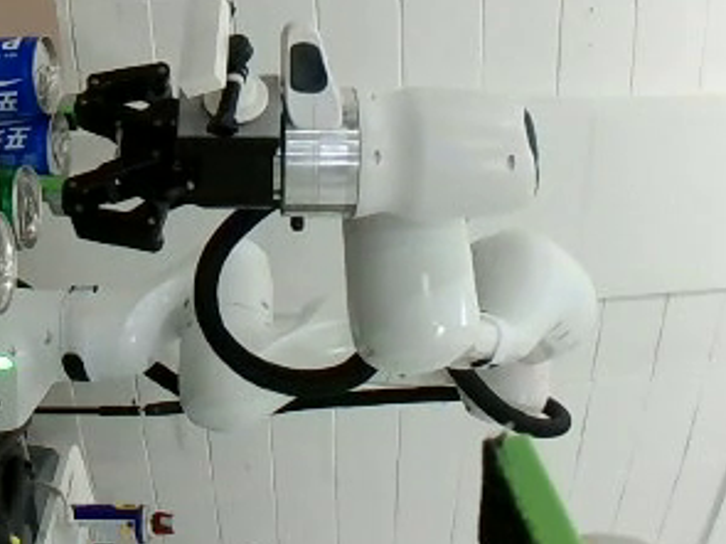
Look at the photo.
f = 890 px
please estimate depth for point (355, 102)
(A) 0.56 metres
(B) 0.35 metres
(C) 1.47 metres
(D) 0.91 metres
A
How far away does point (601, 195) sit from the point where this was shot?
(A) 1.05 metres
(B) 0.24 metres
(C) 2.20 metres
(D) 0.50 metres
C
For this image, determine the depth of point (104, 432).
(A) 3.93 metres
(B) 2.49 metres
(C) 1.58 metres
B
